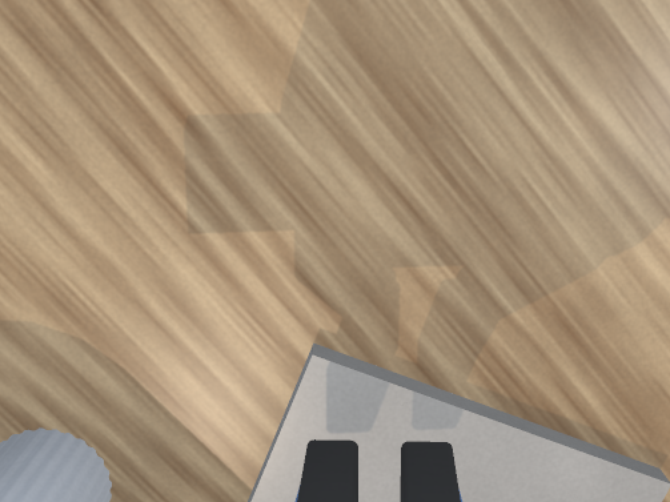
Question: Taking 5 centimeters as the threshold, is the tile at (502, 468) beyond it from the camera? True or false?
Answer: True

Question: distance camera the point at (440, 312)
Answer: 12.2 centimeters

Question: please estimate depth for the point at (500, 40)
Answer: 11.0 centimeters

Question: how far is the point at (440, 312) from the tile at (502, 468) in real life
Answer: 3.0 centimeters

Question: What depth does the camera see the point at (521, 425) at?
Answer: 12.4 centimeters

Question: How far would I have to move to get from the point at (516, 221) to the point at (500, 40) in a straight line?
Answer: 3.0 centimeters

